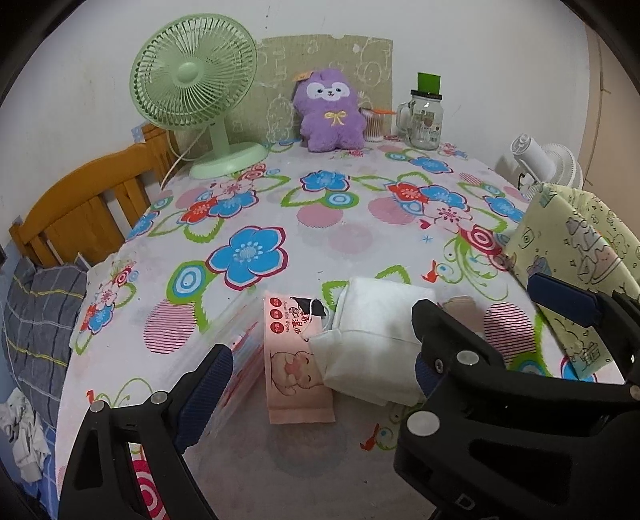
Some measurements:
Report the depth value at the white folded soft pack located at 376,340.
The white folded soft pack located at 376,340 sits about 13.5 cm away.

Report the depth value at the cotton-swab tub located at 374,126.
The cotton-swab tub located at 374,126 sits about 47.3 cm away.

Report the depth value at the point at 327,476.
The point at 327,476 sits about 10.5 cm away.

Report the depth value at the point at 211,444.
The point at 211,444 sits about 11.6 cm away.

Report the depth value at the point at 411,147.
The point at 411,147 sits about 47.9 cm away.

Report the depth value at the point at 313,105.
The point at 313,105 sits about 40.5 cm away.

